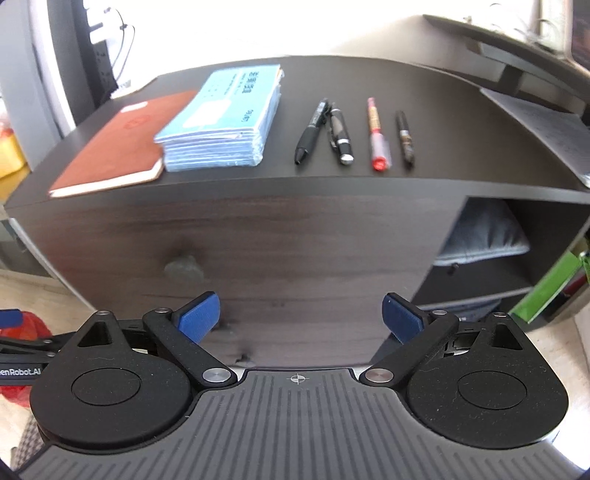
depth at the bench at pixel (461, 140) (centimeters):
24.4
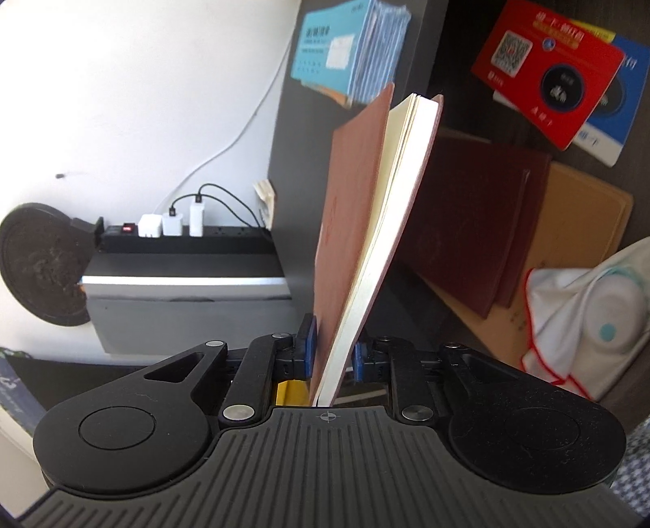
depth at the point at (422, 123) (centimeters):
7.5
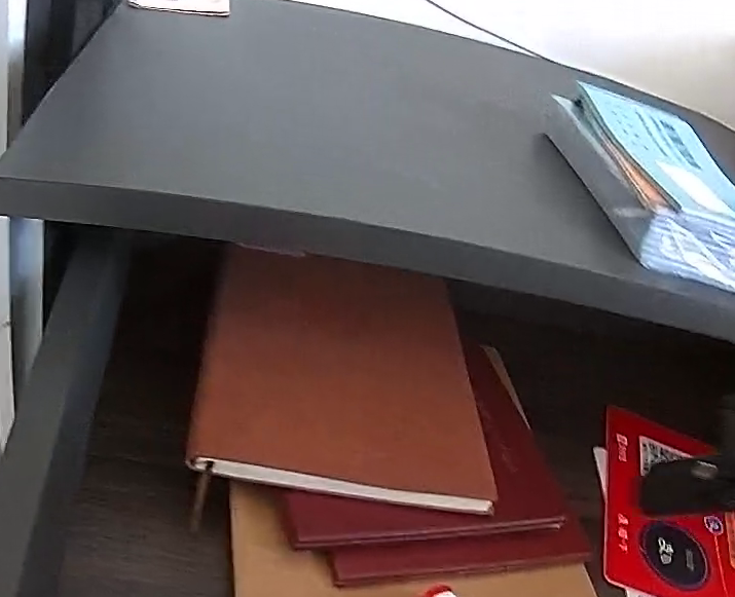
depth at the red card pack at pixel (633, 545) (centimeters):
41.1
